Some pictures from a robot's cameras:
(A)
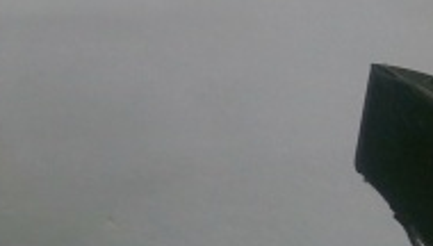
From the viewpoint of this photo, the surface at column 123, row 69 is 159 mm away.
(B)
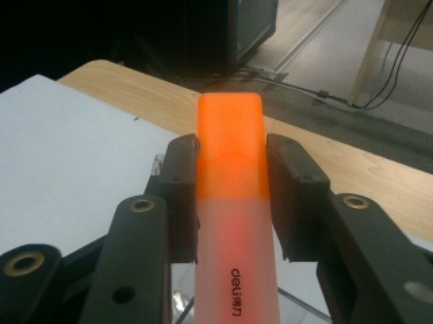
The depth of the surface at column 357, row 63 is 1726 mm.
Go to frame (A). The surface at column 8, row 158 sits 132 mm from the camera.
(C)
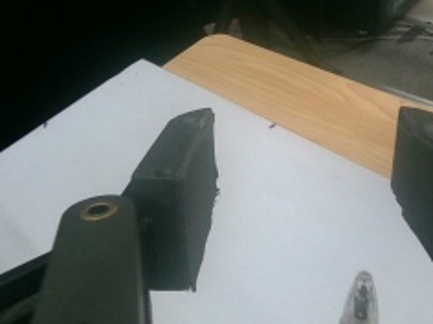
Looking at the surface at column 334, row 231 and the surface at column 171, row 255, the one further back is the surface at column 334, row 231.
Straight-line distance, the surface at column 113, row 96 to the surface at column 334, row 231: 268 mm.
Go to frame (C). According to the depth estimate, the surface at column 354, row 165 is 289 mm from the camera.
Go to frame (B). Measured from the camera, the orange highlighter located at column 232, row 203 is 95 mm away.
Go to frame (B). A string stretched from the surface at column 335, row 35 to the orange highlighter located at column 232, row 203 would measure 2205 mm.
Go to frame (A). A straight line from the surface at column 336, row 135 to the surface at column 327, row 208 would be 27 mm long.
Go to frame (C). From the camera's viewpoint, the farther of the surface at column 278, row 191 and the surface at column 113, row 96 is the surface at column 113, row 96.
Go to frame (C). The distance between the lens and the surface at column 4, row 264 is 321 mm.
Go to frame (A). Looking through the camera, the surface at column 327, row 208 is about 157 mm away.
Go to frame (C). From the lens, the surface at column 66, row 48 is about 984 mm away.
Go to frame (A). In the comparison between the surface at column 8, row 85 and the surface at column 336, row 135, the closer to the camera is the surface at column 8, row 85.
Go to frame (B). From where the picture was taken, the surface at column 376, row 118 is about 1388 mm away.
